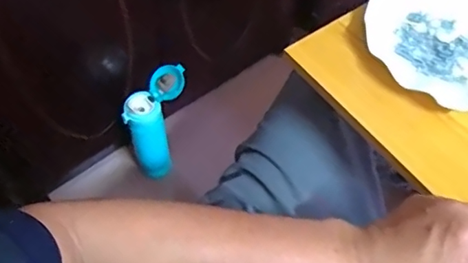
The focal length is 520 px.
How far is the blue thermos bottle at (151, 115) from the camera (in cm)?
96.8
